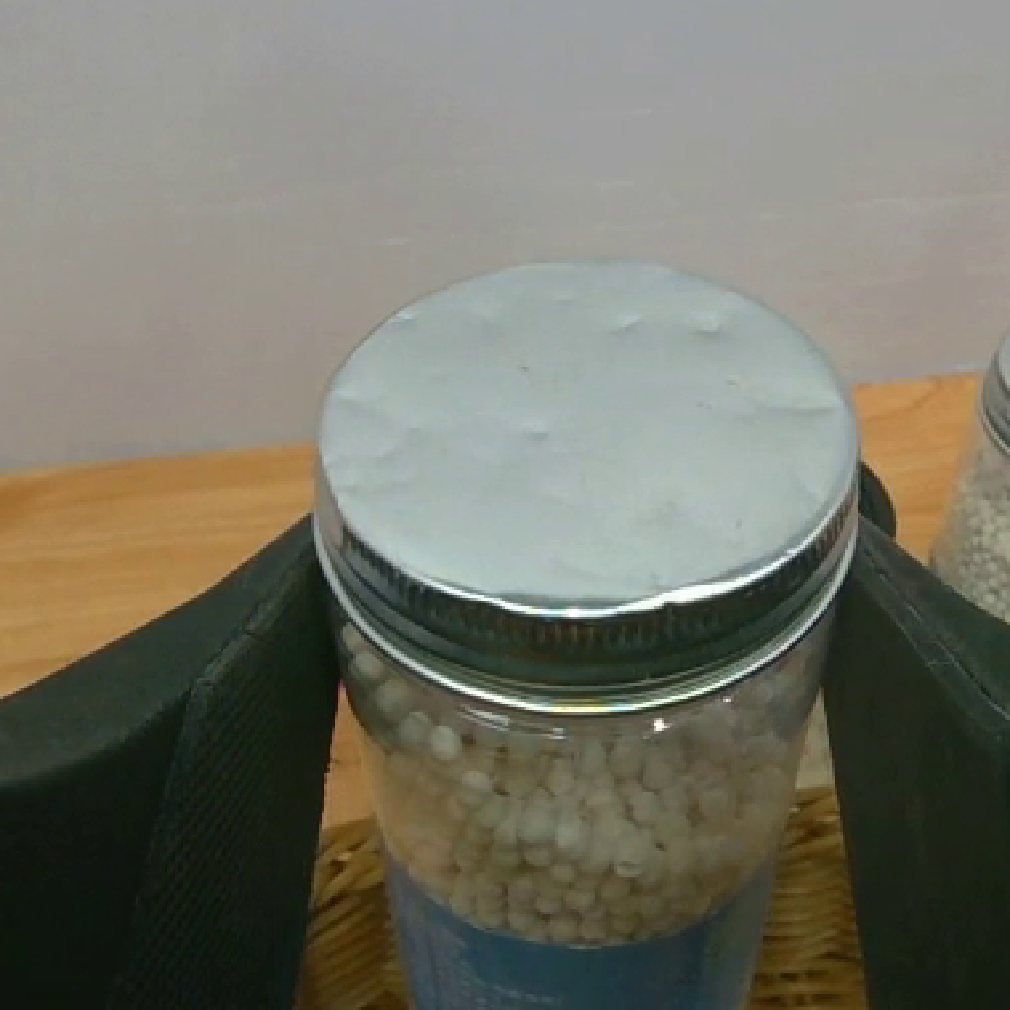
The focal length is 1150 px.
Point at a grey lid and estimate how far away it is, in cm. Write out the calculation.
Pixel: (588, 511)
Edge pixels: (316, 474), (855, 499)
Size in pixels = sqrt((855 - 316)^2 + (499 - 474)^2) = 540 px
Real size ≈ 5.2 cm
Distance = focal length * real size / size in pixels = 1150 * 5.2 / 540 = 11.1 cm
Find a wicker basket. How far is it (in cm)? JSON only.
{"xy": [809, 963], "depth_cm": 28.0}
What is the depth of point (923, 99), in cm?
41.0
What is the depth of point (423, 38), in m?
0.357
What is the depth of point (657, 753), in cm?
11.0
